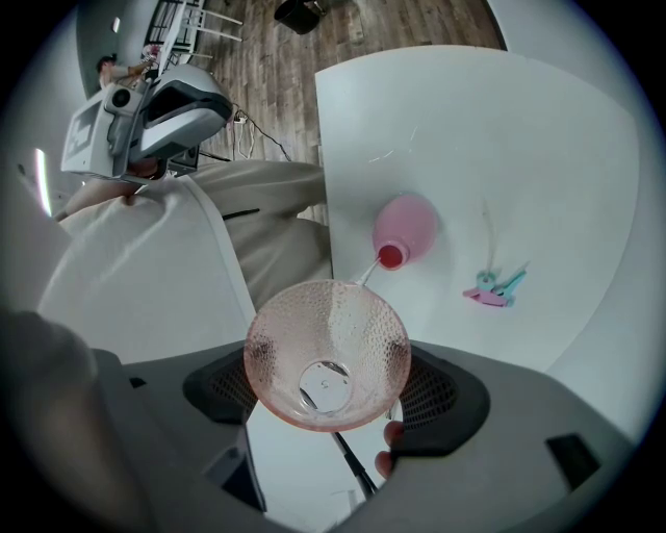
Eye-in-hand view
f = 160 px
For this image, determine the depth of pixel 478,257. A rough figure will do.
0.20 m
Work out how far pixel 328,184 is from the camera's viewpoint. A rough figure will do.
0.28 m
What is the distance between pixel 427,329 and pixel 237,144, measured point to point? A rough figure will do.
2.13 m
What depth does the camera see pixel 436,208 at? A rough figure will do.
0.21 m
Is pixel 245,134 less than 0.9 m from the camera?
no
